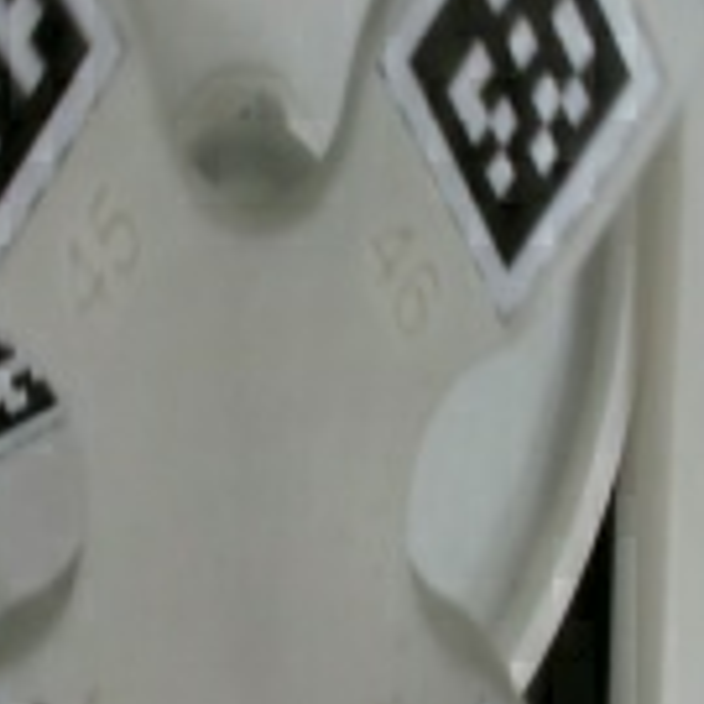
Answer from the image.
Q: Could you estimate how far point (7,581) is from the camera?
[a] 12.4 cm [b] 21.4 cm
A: [b]
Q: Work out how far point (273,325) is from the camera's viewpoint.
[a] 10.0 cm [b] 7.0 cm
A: [a]
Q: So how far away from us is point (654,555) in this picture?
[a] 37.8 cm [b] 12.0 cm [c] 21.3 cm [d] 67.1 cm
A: [c]
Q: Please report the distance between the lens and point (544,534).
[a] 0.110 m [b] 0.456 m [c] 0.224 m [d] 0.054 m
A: [c]
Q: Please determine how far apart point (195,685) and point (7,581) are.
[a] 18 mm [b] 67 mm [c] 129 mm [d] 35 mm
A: [c]
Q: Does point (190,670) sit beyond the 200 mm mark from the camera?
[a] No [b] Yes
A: [a]
